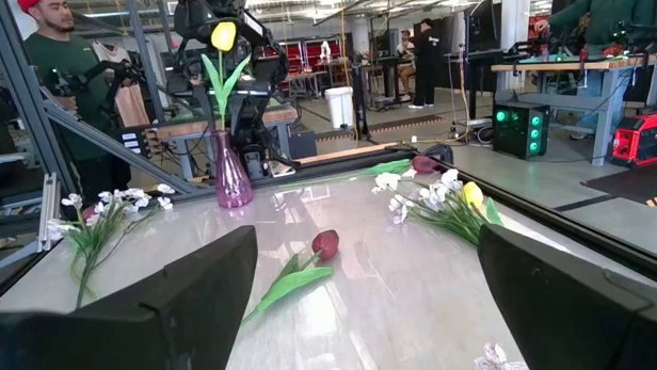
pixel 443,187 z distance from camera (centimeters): 54
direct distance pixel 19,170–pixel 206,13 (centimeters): 257
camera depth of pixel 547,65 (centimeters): 313
